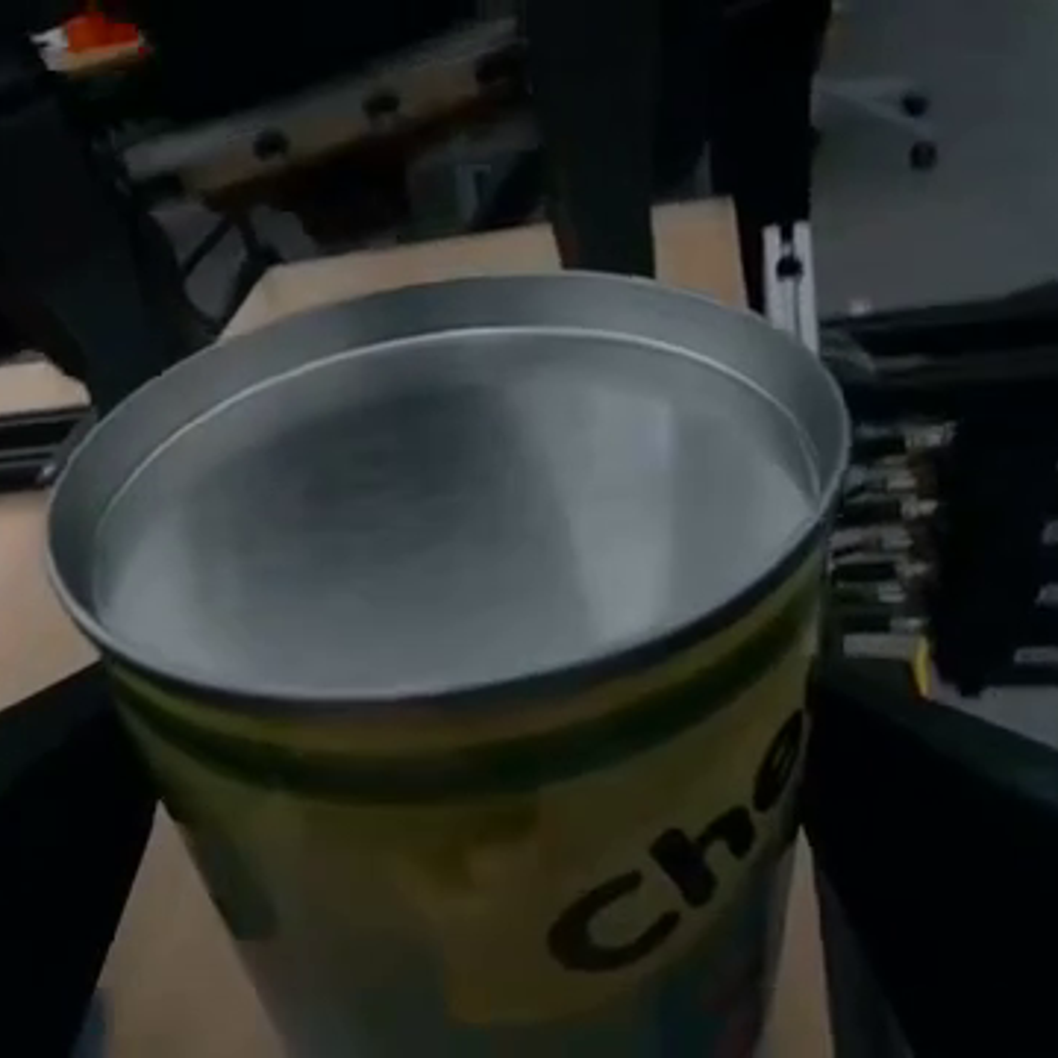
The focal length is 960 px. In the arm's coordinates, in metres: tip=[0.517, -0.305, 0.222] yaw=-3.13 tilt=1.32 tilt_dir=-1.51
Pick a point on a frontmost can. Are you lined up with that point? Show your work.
Frontmost can: at (456, 592)
Where the gripper would land if lowered vertically: (491, 705)
Error right in the picture ≈ 0.000 m
Error up in the picture ≈ -0.006 m (measured in the arm's xy plane; from this camera angle, the point appears above the landing spot)
Picture right, in the arm's axes = (cos(yaw), sin(yaw)) = (cos(-3.13), sin(-3.13)) = (-1.000, -0.012)
Picture up, in the arm's axes = (-sin(yaw), cos(yaw)) = (0.012, -1.000)
Move = error right × picture right + error up × picture up = 0.000 × (-1.000, -0.012) + (-0.006) × (0.012, -1.000) = (0.000, 0.006) m
New position = tip + move = (0.517, -0.305) + (0.000, 0.006) = (0.517, -0.299) m
Length of the move = √(0.000² + 0.006²) = 0.006 m
Lined up (within 0.02 m)? 0.006 < 0.02, so yes
